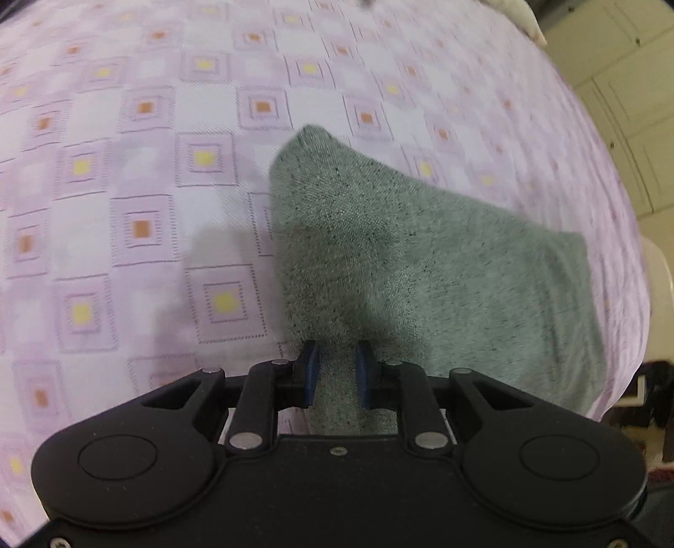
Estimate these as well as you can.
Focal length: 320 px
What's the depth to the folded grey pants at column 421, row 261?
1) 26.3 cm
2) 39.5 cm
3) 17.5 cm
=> 3) 17.5 cm
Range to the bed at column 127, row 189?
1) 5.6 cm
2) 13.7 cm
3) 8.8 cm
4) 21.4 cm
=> 2) 13.7 cm
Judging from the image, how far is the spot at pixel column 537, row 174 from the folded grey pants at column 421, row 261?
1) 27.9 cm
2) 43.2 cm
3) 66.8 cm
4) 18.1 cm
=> 1) 27.9 cm
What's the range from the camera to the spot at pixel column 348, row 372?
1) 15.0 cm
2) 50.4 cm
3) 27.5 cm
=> 1) 15.0 cm
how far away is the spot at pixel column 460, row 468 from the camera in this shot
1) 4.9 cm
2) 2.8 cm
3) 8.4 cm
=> 1) 4.9 cm
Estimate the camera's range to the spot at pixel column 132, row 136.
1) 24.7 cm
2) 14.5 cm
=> 2) 14.5 cm
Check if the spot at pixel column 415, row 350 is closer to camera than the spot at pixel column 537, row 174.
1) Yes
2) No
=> 1) Yes
